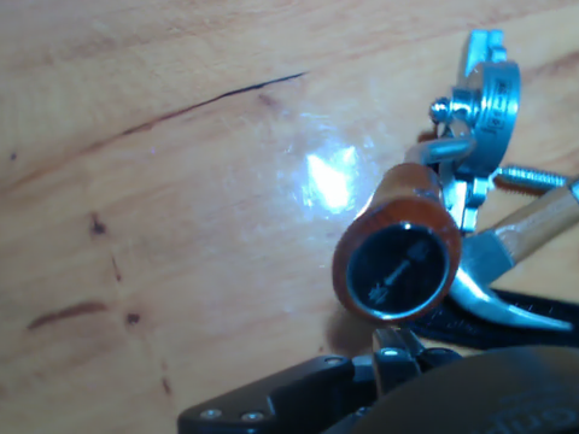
How far off is point (352, 239) from whoever took this picture?
=> about 0.196 metres
What's the camera depth reading for point (350, 107)?
=> about 0.421 metres
Point (352, 239) is how far from point (350, 107)?
=> about 0.244 metres
distance camera point (103, 45)
=> about 0.436 metres
Tell me the distance between the camera and point (86, 189).
=> about 0.425 metres
What's the distance from my viewpoint to point (47, 122)?
=> about 0.432 metres
